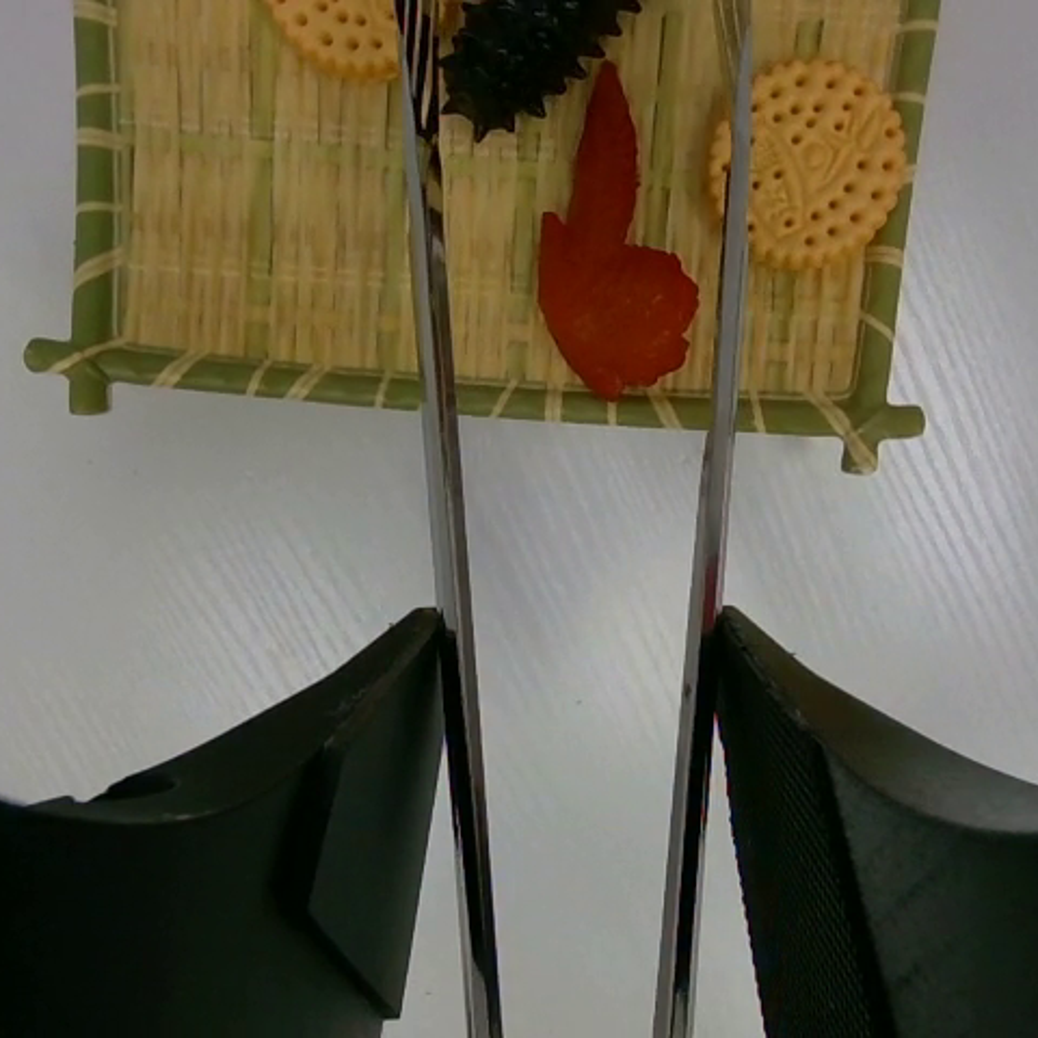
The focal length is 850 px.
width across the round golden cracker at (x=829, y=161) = 0.037 m
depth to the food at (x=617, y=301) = 0.209 m
